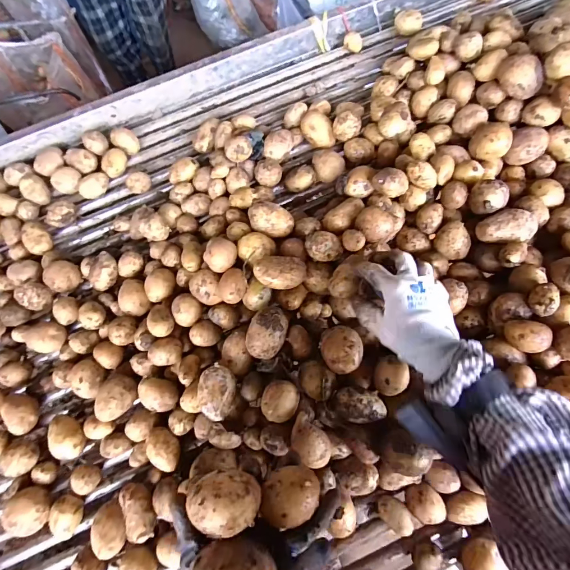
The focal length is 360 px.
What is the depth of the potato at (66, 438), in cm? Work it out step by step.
Opposite edges: (65, 415), (65, 461)
Physical size ≈ 6.2 cm
Size in the image = 461 − 415 = 46 px
Depth = focal length × physical size / size in the image = 360 × 6.2 / 46 = 48.5 cm
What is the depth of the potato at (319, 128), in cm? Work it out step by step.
Opposite edges: (317, 110), (317, 148)
Physical size ≈ 6.7 cm
Size in the image = 148 − 110 = 38 px
Depth = focal length × physical size / size in the image = 360 × 6.7 / 38 = 63.5 cm
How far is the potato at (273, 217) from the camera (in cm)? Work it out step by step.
Opposite edges: (248, 219), (293, 219)
Physical size ≈ 6.8 cm
Size in the image = 293 − 248 = 45 px
Depth = focal length × physical size / size in the image = 360 × 6.8 / 45 = 54.4 cm
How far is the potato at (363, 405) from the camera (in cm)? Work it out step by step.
Opposite edges: (333, 401), (387, 412)
Physical size ≈ 6.7 cm
Size in the image = √((387 − 333)² + (412 − 401)²) = 55 px
Depth = focal length × physical size / size in the image = 360 × 6.7 / 55 = 43.9 cm
